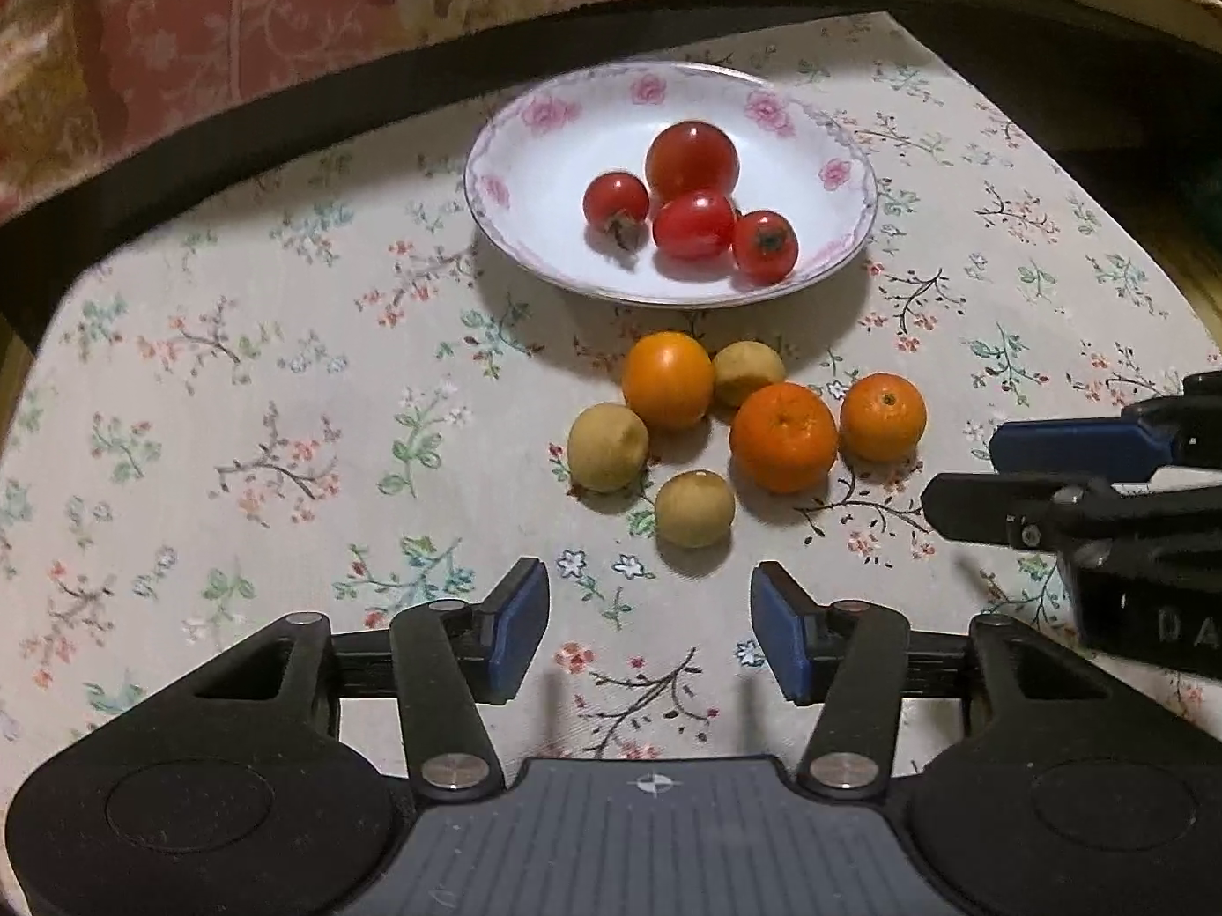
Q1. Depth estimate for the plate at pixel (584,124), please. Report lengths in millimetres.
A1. Somewhere near 318 millimetres.

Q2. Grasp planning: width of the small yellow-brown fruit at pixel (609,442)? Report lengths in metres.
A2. Around 0.027 metres, I'd say.

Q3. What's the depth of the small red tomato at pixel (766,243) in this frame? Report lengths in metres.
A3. Depth: 0.242 metres.

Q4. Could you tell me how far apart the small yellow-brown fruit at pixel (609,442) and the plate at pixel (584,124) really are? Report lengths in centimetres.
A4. Looks like 19.6 centimetres.

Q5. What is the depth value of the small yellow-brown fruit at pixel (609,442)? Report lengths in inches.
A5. Roughly 8.3 inches.

